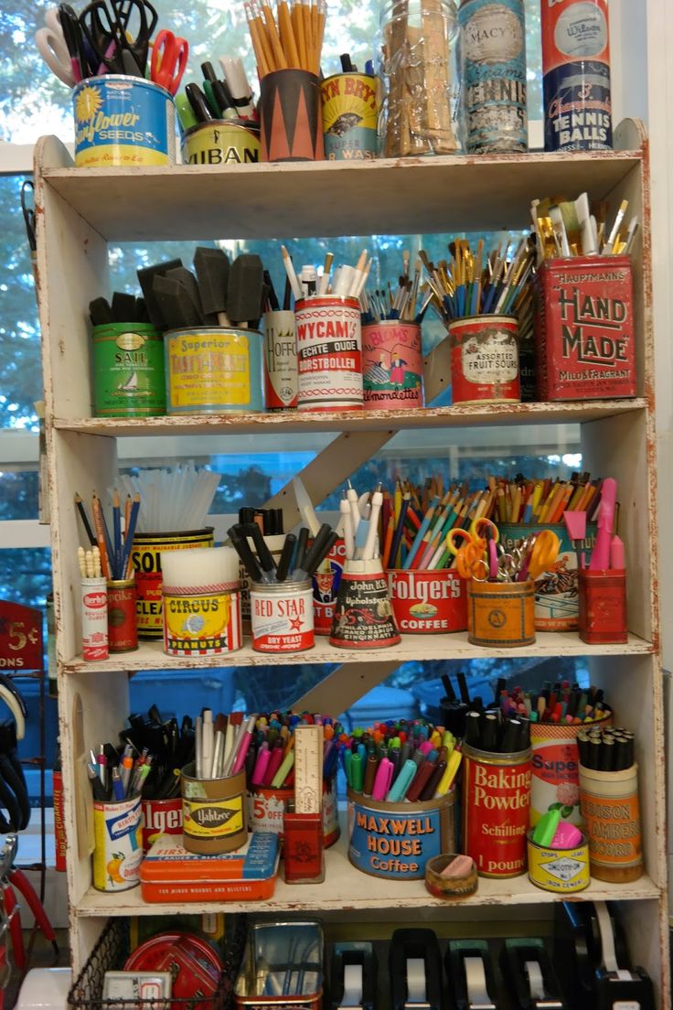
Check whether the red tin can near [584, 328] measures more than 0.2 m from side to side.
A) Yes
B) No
B)
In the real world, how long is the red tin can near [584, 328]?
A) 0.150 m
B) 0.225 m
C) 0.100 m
A)
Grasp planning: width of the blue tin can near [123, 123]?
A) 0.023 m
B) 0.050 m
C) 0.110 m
C)
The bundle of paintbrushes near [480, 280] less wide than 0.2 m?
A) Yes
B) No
A)
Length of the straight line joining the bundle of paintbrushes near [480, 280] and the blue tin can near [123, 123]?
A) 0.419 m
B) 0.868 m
A)
